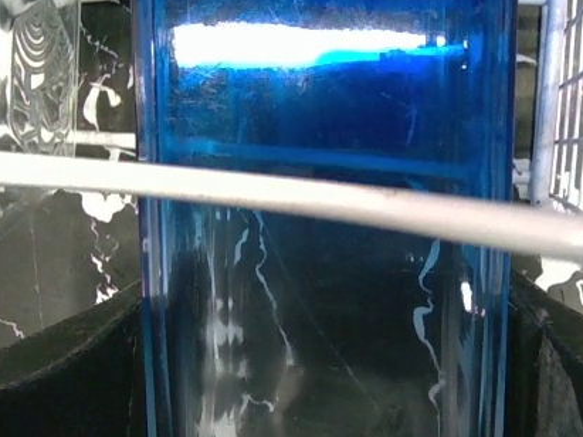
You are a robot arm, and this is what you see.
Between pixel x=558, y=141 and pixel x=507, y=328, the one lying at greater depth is pixel x=558, y=141.
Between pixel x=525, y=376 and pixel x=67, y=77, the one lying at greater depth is pixel x=67, y=77.
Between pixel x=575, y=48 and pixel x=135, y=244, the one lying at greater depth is pixel x=135, y=244.
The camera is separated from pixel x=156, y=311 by 109 millimeters.
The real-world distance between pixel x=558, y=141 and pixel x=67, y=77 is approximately 139 millimeters.
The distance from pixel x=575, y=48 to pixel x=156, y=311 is 118 millimeters.
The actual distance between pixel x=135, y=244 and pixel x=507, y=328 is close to 122 millimeters.
